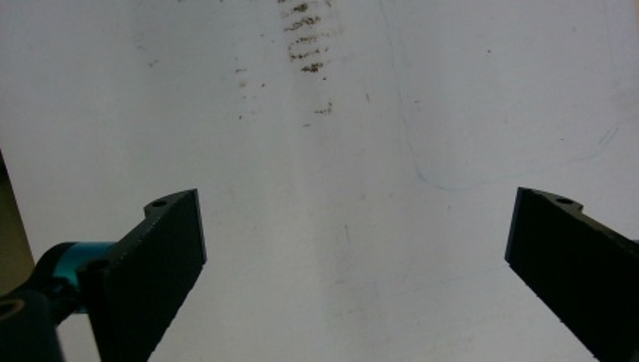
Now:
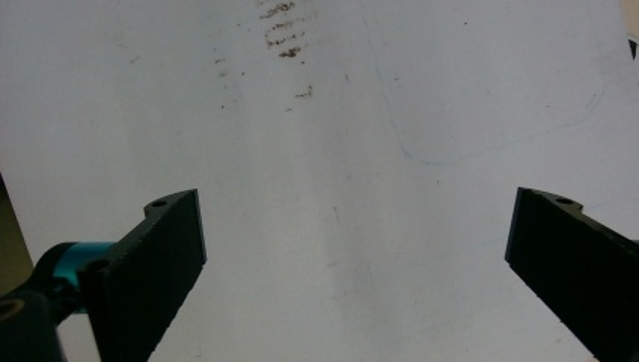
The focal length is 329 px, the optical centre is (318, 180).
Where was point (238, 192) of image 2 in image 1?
[250, 204]
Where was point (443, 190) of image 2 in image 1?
[454, 216]
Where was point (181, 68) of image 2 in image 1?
[200, 75]
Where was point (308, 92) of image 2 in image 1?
[327, 109]
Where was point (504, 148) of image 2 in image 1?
[516, 178]
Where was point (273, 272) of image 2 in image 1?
[280, 286]
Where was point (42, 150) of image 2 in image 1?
[51, 148]
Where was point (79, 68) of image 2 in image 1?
[94, 67]
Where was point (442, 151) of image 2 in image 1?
[456, 177]
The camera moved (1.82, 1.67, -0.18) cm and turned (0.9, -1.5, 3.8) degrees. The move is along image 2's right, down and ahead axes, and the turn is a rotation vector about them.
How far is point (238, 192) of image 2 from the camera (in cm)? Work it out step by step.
In image 1: (250, 204)
Lens distortion: small
Corrected for the turn = (250, 204) rotated by (-0.9, 1.5, -3.8) degrees = (261, 213)
Parallax in x = 261 − 238 = 23 px
Pixels from centre = 261 − 318 = -57 px
Depth = (focal length × move right − pixels from centre × move ahead) / parallax = (329 × 1.82 − (-57) × (-0.18)) / 23 = (598.78 − 10.26) / 23 = 588.52 / 23 = 25.6 cm
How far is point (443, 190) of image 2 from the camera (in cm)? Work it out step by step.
In image 1: (454, 216)
Lens distortion: small
Corrected for the turn = (454, 216) rotated by (-0.9, 1.5, -3.8) degrees = (467, 212)
Parallax in x = 467 − 443 = 24 px
Pixels from centre = 467 − 318 = 149 px
Depth = (focal length × move right − pixels from centre × move ahead) / parallax = (329 × 1.82 − 149 × (-0.18)) / 24 = (598.78 − (-26.82)) / 24 = 625.6 / 24 = 26.1 cm
